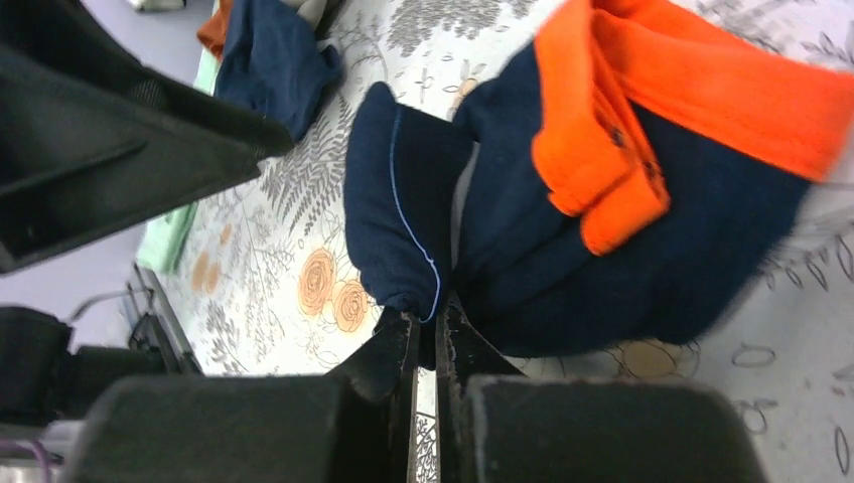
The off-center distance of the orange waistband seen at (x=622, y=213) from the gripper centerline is 4.5 cm right.
